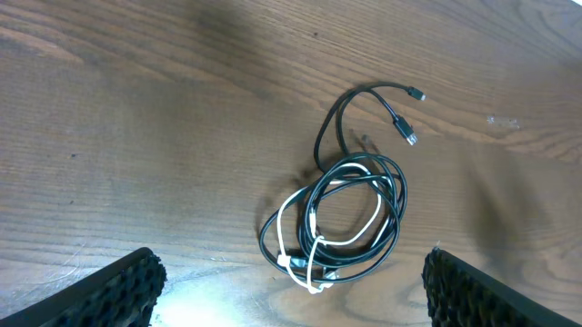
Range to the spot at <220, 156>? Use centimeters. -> 30.7 centimeters
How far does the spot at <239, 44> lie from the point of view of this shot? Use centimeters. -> 32.6 centimeters
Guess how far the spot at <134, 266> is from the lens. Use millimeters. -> 80 millimeters
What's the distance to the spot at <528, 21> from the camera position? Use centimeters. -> 54.4 centimeters
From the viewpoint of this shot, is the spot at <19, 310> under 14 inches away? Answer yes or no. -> Yes
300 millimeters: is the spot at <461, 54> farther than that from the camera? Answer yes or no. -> Yes
